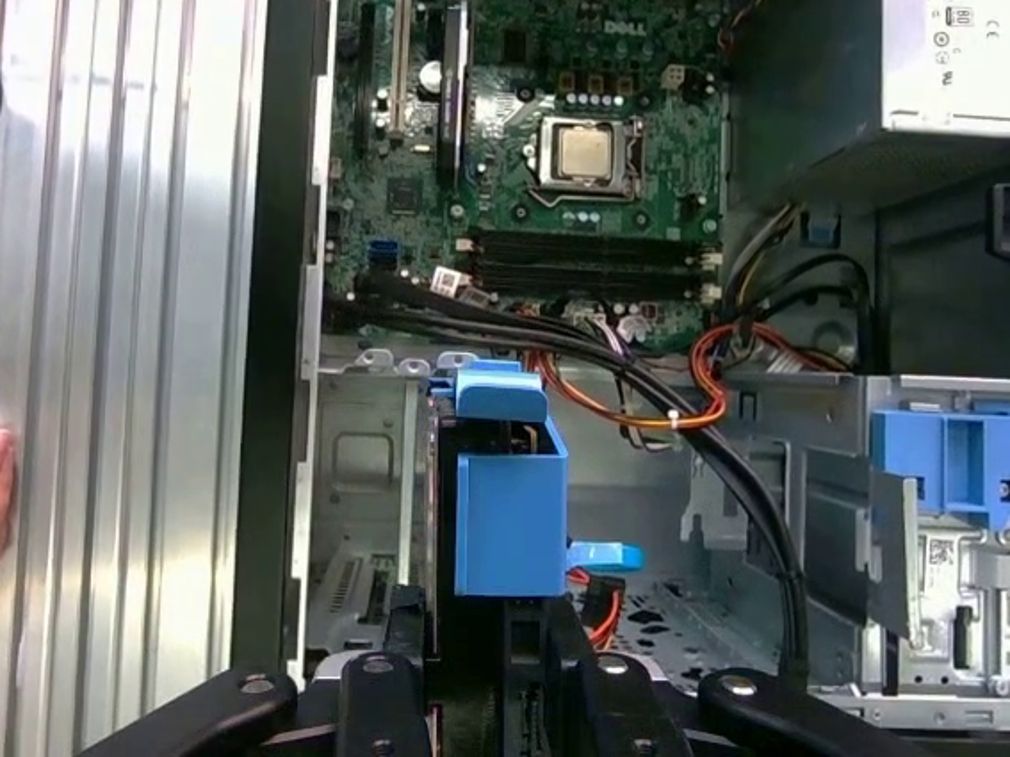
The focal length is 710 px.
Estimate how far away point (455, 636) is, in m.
0.129
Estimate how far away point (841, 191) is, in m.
0.393
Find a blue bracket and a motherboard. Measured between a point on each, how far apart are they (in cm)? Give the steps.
Blue bracket: at (957, 453), depth ≈ 28.2 cm
Motherboard: at (529, 98), depth ≈ 43.3 cm
Gap across the image ≈ 24.8 cm
Depth gap = 43.3 - 28.2 = 15.1 cm
Distance = √(gap across the image² + depth gap²) = √(24.8² + 15.1²) = 29.0 cm
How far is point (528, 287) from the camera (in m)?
0.424
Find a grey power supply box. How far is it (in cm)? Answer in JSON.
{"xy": [873, 52], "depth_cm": 30.3}
